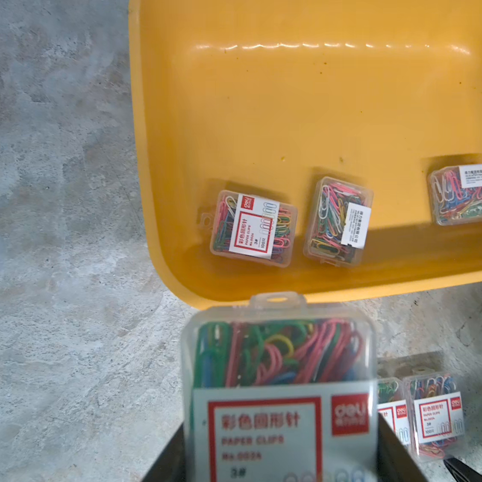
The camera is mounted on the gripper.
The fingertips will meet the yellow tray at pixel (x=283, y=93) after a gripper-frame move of 1 millimetre right, 99 millimetres up and 259 millimetres forward.
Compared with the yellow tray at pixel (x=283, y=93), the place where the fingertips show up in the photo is lower.
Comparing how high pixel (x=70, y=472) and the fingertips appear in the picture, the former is lower.
